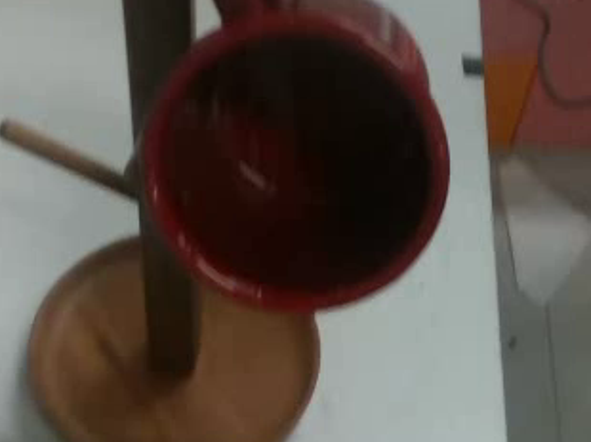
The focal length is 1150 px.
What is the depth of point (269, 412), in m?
0.580
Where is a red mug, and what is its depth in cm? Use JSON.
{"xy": [296, 162], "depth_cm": 45.7}
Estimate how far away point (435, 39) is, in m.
0.761
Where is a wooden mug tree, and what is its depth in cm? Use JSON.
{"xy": [164, 378], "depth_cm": 58.7}
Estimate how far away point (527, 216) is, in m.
1.452
